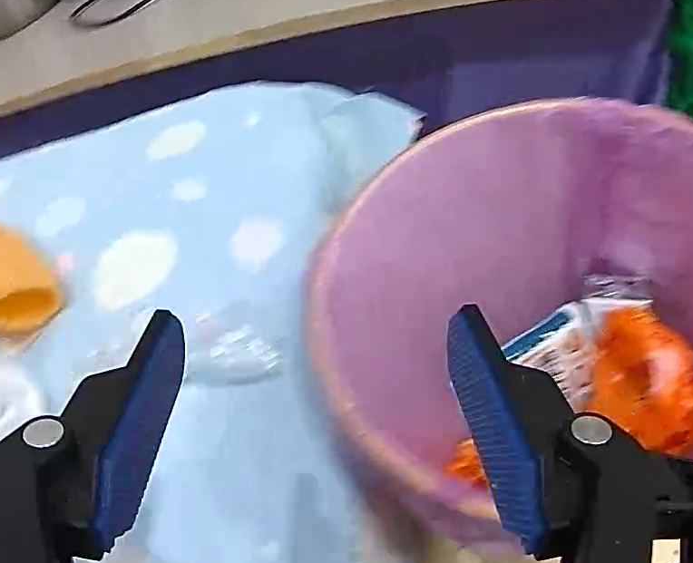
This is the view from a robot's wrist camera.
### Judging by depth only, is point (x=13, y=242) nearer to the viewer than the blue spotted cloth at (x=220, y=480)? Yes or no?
No.

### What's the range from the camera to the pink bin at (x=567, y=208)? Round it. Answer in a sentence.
That's 35 cm.

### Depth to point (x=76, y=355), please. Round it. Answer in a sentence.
Point (x=76, y=355) sits about 31 cm away.

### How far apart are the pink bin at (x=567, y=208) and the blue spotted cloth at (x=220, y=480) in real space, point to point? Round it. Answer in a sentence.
That's roughly 27 cm.

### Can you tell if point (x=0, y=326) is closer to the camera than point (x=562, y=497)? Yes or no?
No.

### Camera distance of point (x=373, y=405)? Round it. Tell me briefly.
Somewhere near 25 cm.

